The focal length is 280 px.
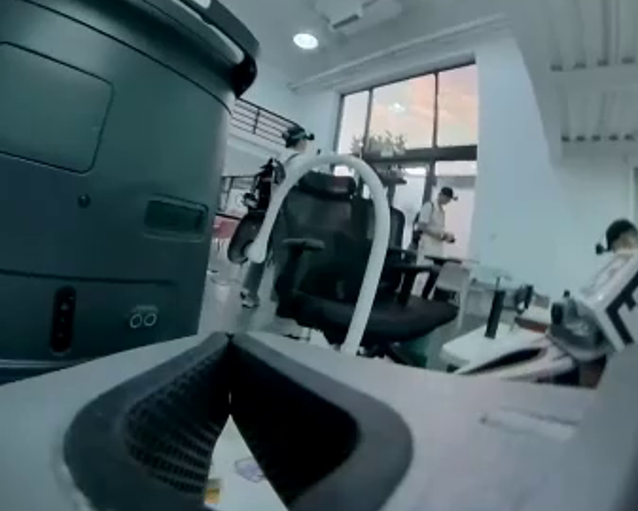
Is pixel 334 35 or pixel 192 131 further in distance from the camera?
pixel 334 35

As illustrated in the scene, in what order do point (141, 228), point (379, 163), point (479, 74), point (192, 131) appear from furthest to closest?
1. point (379, 163)
2. point (479, 74)
3. point (192, 131)
4. point (141, 228)

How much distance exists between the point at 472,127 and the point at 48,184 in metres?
6.015

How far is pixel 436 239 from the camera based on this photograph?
13.682 feet

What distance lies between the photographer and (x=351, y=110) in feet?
22.117

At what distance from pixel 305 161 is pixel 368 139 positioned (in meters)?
6.728

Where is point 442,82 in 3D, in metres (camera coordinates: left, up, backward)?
(-2.672, 3.278, -5.173)

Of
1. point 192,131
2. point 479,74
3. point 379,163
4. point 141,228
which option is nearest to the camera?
point 141,228

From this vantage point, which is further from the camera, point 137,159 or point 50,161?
point 137,159

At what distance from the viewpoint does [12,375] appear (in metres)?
0.218

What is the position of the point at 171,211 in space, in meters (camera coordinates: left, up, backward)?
(0.213, 0.061, -0.374)

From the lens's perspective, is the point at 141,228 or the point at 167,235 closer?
the point at 141,228

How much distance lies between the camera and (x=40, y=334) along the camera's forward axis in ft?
0.799

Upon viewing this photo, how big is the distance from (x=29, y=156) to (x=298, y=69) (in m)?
7.641

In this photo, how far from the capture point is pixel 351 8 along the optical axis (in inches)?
168.99

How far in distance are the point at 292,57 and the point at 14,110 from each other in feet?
24.452

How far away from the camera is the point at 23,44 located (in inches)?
5.47

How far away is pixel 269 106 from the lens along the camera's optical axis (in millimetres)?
6183

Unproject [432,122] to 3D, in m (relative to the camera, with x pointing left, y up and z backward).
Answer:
(-2.378, 2.510, -5.393)

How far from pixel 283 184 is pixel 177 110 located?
197mm

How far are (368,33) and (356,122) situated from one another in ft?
6.846

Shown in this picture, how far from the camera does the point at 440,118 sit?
5308 millimetres

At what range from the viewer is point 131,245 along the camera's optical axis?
1.073ft
